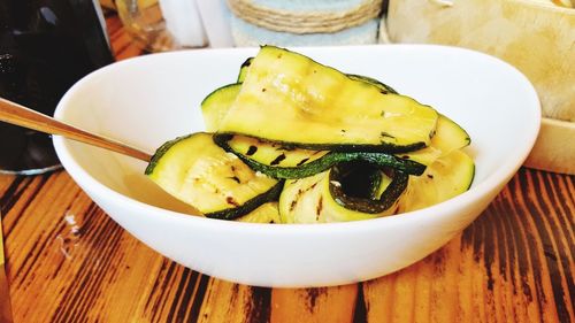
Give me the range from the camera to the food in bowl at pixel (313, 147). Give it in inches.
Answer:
10.9 inches
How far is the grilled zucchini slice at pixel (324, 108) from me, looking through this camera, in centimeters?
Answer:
28.9 centimeters
